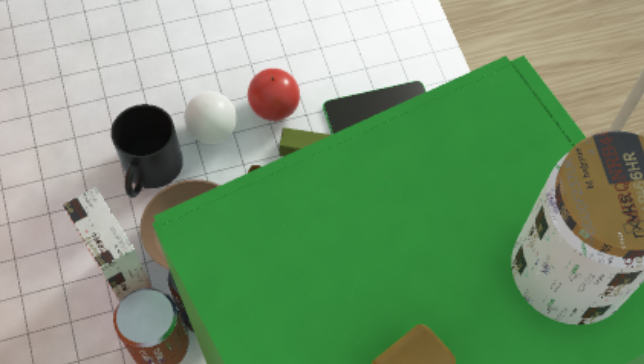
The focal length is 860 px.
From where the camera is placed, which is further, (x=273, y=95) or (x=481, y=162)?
(x=273, y=95)

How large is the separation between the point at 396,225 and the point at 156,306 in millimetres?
458

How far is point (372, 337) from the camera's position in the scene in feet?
1.993

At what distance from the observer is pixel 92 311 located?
1.128 meters

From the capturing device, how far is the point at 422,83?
1297mm

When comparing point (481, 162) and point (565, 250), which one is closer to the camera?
point (565, 250)

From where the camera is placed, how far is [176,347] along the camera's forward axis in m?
1.049

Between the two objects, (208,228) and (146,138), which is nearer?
(208,228)

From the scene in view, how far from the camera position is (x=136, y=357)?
3.418 ft

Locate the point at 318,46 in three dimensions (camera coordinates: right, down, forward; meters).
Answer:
(-0.004, -0.205, 1.335)

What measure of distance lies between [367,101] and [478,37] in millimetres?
1206

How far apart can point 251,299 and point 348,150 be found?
0.469ft

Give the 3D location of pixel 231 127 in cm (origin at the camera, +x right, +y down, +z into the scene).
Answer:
(-12.5, -7.5, 121.7)

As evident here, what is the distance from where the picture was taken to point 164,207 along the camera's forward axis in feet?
3.868

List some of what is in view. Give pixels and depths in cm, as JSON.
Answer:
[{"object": "mug", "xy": [143, 139], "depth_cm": 124.8}, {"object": "jar", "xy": [601, 227], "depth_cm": 50.5}, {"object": "can", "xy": [152, 329], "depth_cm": 100.2}]

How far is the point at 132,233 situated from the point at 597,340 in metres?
0.734

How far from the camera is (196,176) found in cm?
122.5

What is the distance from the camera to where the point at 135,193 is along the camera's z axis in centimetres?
117.1
